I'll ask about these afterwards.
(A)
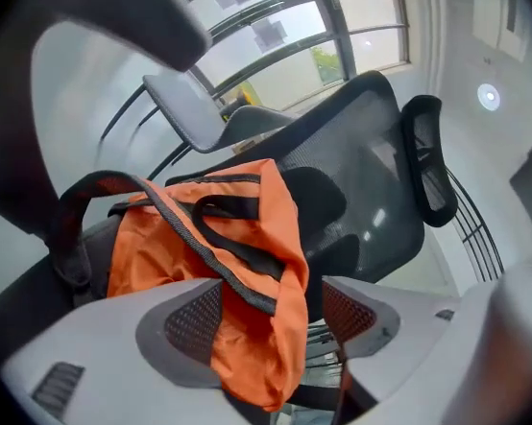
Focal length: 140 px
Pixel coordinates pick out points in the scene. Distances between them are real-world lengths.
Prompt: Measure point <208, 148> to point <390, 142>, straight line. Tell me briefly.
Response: approx 58.1 cm

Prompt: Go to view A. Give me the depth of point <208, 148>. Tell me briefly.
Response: Around 51.3 cm.

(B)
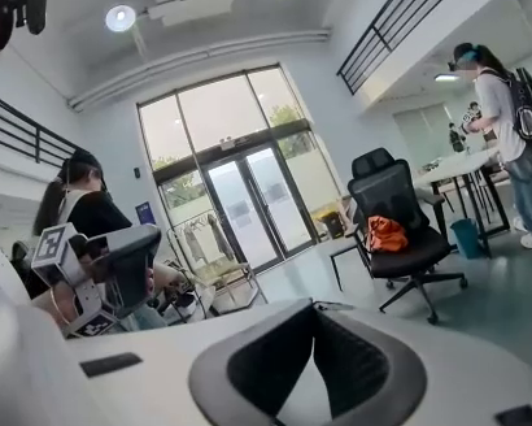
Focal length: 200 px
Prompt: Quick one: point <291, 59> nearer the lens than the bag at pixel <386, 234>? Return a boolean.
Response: False

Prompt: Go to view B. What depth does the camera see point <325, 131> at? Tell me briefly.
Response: About 401.8 cm.

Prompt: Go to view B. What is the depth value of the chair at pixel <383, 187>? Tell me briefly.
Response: Somewhere near 135.2 cm.

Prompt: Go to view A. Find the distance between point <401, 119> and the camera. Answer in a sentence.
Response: That's 22.8 cm.

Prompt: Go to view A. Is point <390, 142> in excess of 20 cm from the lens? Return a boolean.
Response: True

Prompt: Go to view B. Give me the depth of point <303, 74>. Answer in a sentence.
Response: I'd say 405.8 cm.

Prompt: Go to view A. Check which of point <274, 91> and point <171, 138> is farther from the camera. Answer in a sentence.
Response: The farther one is point <274, 91>.

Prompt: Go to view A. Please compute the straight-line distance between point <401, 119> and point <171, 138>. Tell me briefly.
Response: Around 135.8 cm.

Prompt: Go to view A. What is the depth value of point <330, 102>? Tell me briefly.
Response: 21.4 cm.

